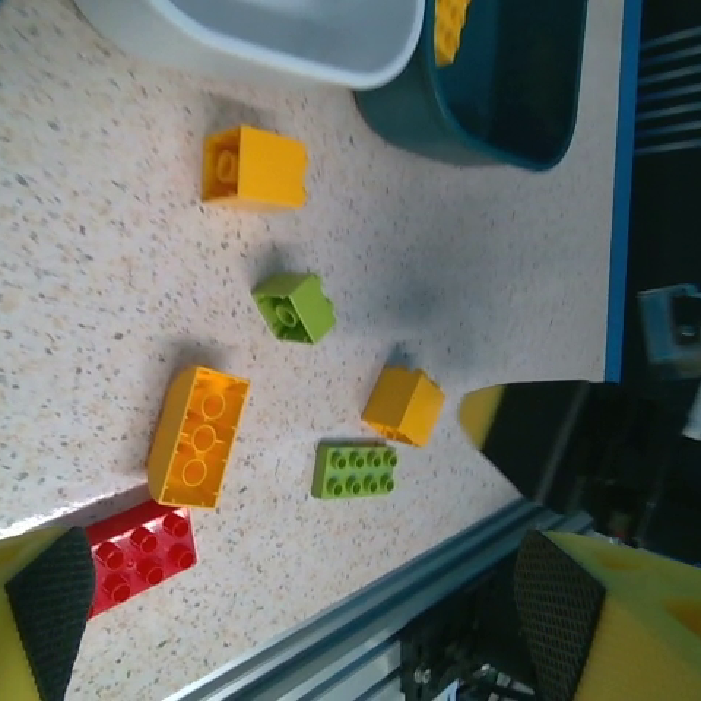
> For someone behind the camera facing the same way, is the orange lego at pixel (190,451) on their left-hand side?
yes
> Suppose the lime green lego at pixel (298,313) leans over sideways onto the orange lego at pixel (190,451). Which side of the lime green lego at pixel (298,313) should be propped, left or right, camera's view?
left
